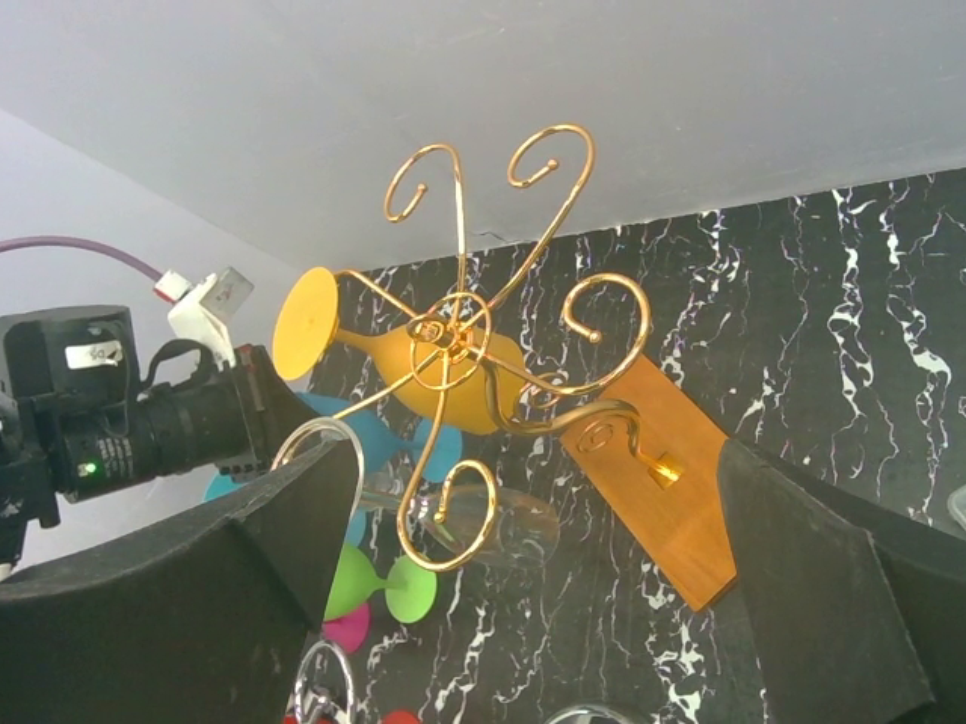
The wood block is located 44.3 centimetres from the end effector's fingertips.
